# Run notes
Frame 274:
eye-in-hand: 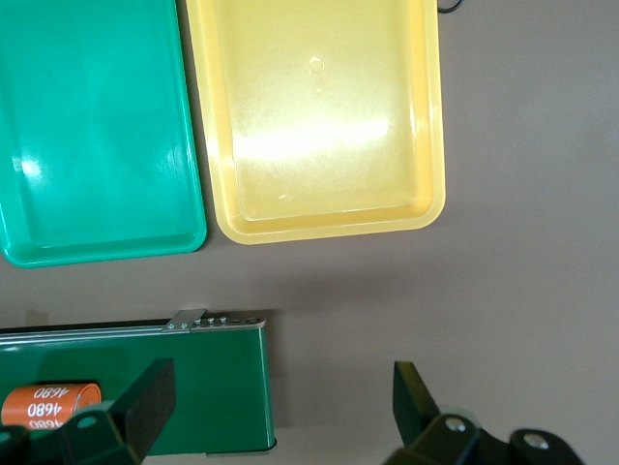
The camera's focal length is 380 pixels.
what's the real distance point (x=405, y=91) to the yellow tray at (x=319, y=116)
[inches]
4.1 in.
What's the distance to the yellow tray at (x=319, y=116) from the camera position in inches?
17.2 in.
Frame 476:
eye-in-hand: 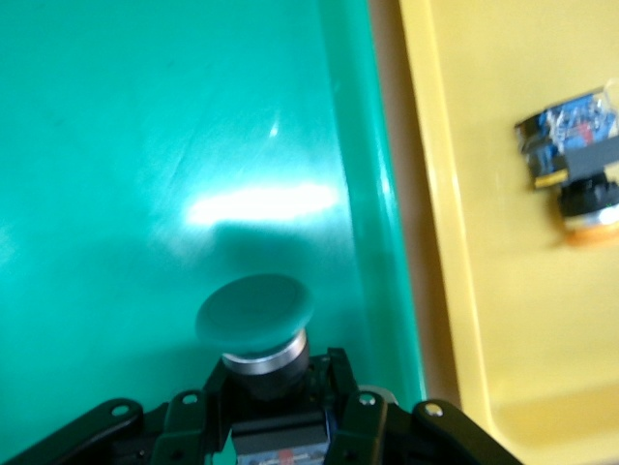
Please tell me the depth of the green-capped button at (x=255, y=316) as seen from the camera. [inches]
5.0 in.
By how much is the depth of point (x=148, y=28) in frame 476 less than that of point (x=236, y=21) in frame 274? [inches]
8.8 in.
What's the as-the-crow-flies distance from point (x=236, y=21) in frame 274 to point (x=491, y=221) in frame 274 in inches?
15.0 in.
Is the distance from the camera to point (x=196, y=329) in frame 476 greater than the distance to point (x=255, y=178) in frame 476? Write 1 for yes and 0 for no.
0
